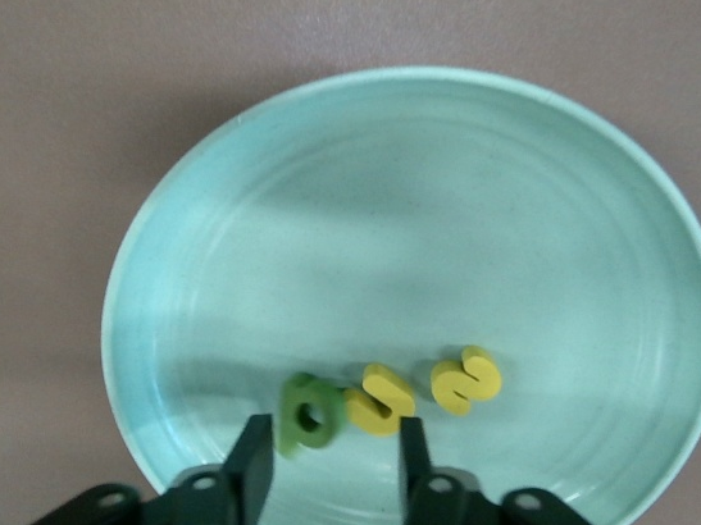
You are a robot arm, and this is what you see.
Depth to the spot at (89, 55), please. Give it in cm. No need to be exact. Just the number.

16

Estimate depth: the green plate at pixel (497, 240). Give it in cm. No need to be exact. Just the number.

16

